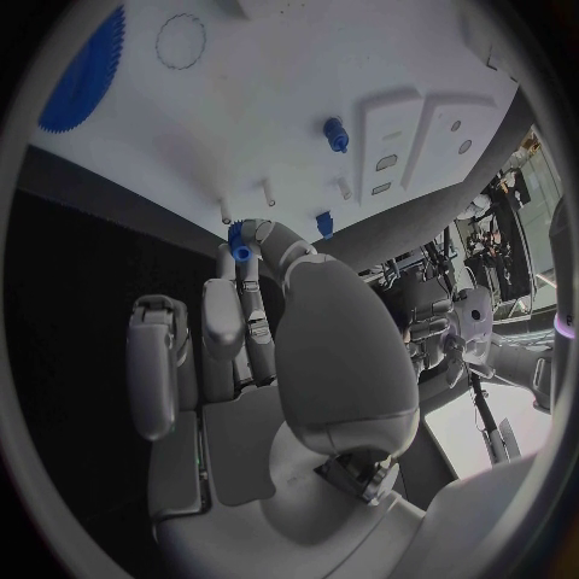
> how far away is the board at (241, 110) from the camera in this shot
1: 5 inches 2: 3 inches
2
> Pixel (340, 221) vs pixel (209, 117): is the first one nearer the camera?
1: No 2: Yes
1
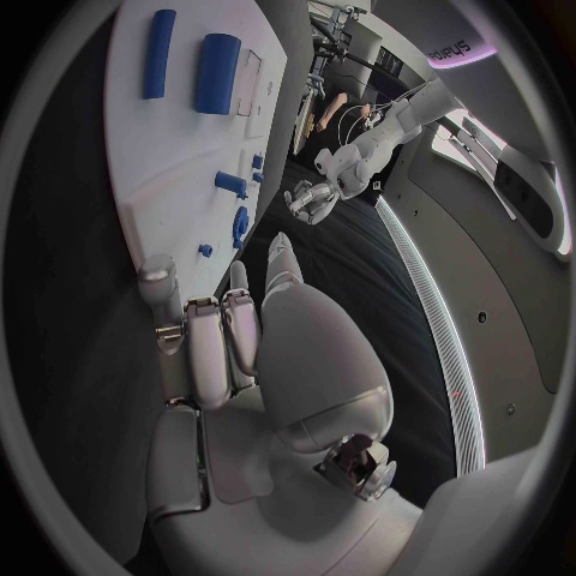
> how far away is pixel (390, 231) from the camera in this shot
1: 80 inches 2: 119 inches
1
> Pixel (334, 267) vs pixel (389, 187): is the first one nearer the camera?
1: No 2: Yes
2
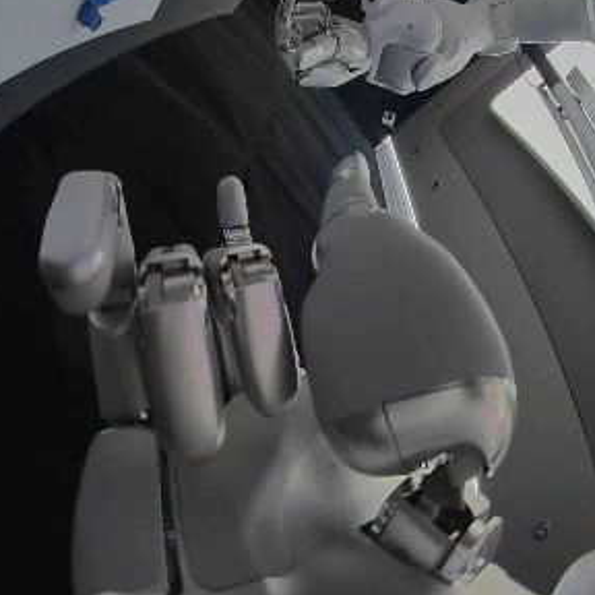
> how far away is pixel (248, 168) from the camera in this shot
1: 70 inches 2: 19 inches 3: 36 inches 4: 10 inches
3
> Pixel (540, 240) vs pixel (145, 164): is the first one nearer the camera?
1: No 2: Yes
1
